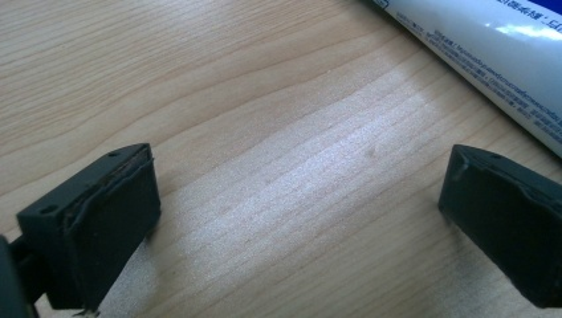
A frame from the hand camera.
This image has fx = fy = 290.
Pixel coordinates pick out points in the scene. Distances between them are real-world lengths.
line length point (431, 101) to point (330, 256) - 0.074 metres
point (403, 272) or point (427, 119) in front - Point (403, 272)
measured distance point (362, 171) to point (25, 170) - 0.120 metres
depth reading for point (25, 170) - 0.101 metres
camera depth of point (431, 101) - 0.115 metres
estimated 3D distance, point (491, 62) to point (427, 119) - 0.028 metres
